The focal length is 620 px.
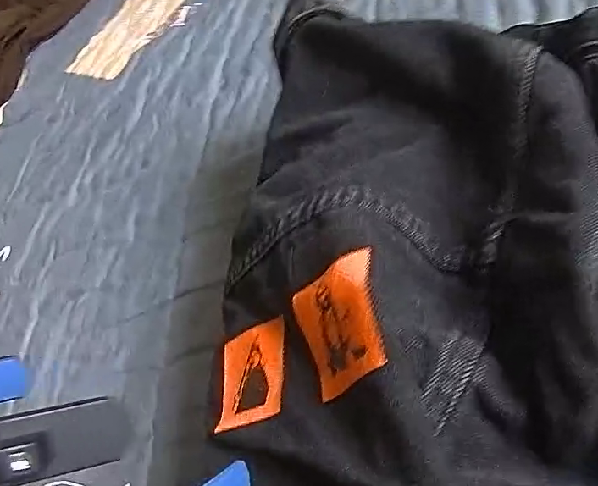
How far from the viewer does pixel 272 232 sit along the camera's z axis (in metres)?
0.304

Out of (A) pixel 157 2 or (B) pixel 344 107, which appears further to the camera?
(A) pixel 157 2

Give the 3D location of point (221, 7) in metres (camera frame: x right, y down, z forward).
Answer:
(-0.103, -0.282, 0.722)

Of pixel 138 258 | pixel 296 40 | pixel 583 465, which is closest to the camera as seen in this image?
pixel 583 465

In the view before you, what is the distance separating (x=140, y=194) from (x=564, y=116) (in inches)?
16.38

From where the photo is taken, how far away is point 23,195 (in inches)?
28.56

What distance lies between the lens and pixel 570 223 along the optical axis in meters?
0.219

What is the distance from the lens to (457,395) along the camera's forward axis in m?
0.224

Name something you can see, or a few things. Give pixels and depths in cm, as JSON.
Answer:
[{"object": "orange patches", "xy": [341, 327], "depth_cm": 24.3}]

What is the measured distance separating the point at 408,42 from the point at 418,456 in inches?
8.66

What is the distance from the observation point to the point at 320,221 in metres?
0.276

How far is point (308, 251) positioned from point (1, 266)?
0.521m

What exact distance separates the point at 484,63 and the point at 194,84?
40.4 centimetres

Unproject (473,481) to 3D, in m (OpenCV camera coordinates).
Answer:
(0.059, 0.083, 0.203)

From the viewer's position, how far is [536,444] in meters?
0.210

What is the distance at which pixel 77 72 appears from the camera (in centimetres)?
85.7

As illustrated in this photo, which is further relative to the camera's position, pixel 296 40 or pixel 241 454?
pixel 296 40

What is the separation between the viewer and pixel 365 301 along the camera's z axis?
0.232 m
